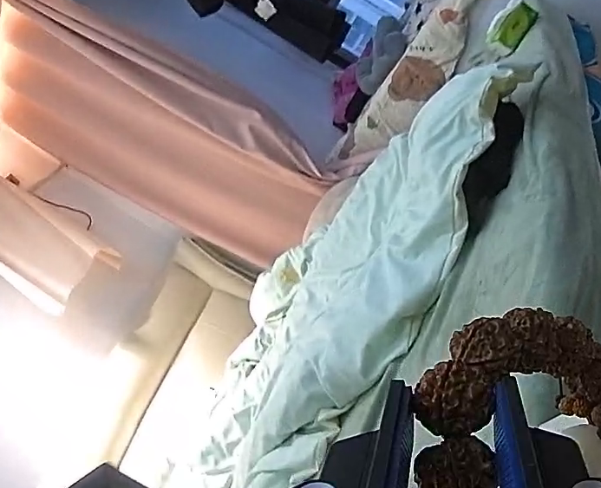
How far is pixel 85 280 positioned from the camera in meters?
2.511

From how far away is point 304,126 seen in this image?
256.0 cm

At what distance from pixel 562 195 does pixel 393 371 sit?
364mm

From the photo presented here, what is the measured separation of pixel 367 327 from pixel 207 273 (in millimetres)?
2033

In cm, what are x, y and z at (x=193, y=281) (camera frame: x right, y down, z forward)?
(-56.1, 18.6, 274.2)

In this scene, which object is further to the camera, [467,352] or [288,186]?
[288,186]

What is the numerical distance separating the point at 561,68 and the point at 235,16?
7.666ft

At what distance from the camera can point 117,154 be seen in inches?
99.25

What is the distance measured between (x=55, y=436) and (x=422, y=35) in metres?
2.317

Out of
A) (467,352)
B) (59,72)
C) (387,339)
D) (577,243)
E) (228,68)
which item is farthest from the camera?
(228,68)

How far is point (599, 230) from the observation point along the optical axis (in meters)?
0.621

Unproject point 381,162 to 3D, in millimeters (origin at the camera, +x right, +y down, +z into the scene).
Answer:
(212, -219, 1412)

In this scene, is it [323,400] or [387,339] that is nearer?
[387,339]

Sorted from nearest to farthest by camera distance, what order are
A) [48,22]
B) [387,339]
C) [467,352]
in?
[467,352], [387,339], [48,22]

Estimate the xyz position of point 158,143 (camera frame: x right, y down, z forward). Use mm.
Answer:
(-677, -456, 2397)

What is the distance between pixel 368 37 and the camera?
9.134ft

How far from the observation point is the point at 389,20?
235.5cm

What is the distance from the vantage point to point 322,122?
2649 mm

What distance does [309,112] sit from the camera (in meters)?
2.652

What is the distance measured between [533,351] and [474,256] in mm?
647

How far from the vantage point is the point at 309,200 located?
2.312 metres

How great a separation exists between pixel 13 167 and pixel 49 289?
95.4 centimetres
